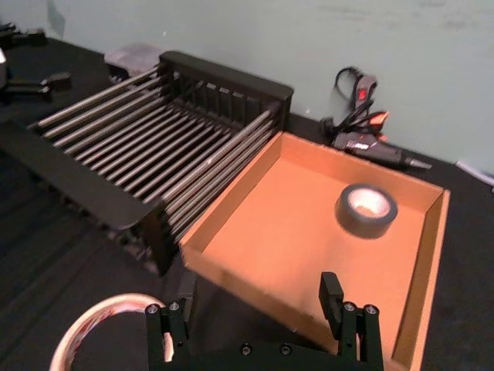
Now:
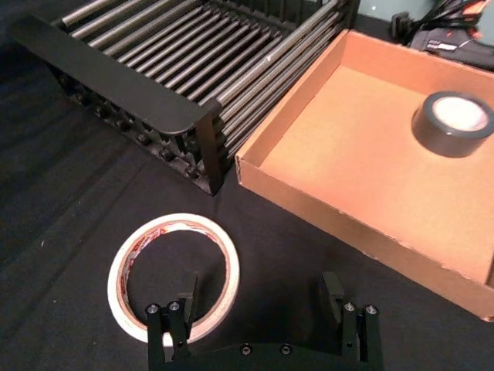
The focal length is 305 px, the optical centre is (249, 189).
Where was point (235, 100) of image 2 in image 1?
[179, 196]
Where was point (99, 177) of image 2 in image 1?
[57, 260]
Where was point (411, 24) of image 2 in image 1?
[333, 128]
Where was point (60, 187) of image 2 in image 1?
[16, 270]
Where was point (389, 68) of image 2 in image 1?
[316, 162]
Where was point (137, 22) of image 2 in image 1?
[106, 121]
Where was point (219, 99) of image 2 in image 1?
[163, 197]
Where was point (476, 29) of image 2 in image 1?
[381, 134]
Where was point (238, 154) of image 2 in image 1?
[181, 242]
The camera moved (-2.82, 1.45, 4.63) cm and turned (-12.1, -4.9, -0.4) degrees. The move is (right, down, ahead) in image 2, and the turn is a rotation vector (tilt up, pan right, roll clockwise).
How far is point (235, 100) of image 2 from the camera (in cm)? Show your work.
Match in image 1: (179, 196)
Lens distortion: small
With the camera's turn undone = (179, 196) rotated by (12.1, 4.9, 0.4) degrees = (205, 131)
Shift in y = 131 − 100 = 31 px
Pixels from centre = 131 − 189 = -58 px
Depth = (focal length × move down − pixels from centre × move ahead) ÷ shift = (305 × 1.45 − (-58) × 4.63) ÷ 31 = (442.25 − (-268.54)) ÷ 31 = 710.79 ÷ 31 = 22.9 cm
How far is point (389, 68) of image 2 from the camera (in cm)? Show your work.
Match in image 1: (316, 162)
Lens distortion: small
With the camera's turn undone = (316, 162) rotated by (12.1, 4.9, 0.4) degrees = (348, 94)
Shift in x = 348 − 389 = -41 px
Pixels from centre = 348 − 249 = 99 px
Depth = (focal length × move right − pixels from centre × move ahead) ÷ shift = (305 × (-2.82) − 99 × 4.63) ÷ (-41) = (-860.1 − 458.37) ÷ (-41) = -1318.47 ÷ (-41) = 32.2 cm
